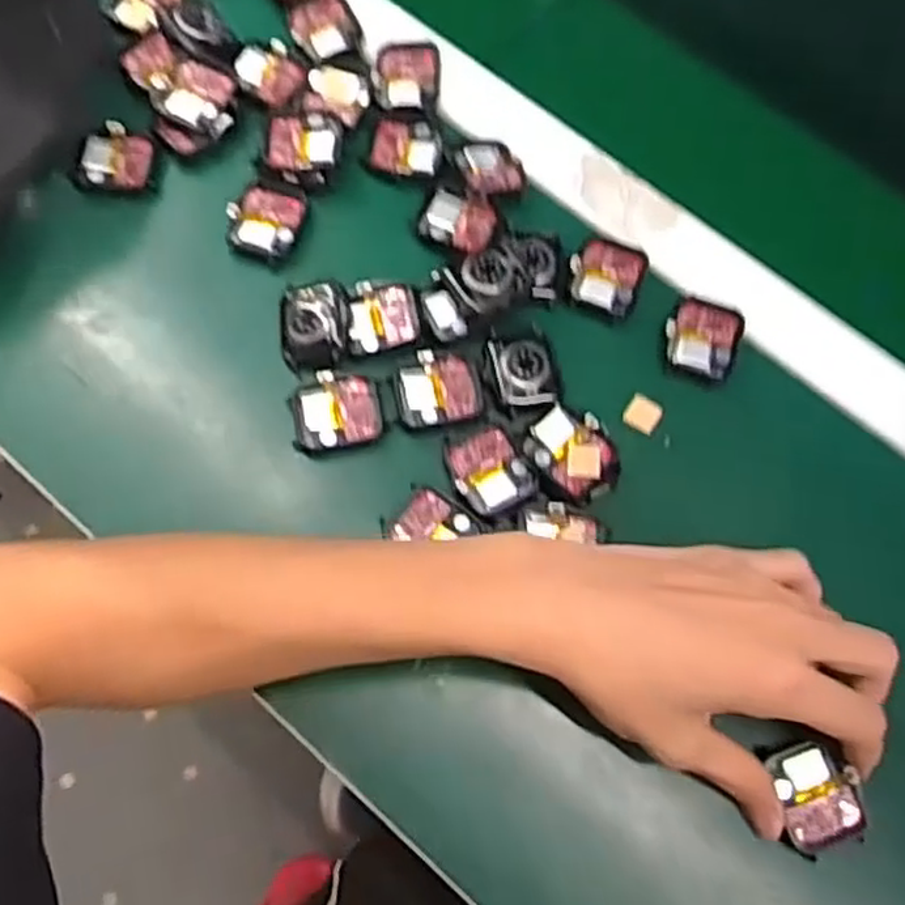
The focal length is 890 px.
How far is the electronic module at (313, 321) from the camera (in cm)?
45.3
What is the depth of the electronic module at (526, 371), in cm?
45.1
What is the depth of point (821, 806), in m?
0.378
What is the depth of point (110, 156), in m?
0.482
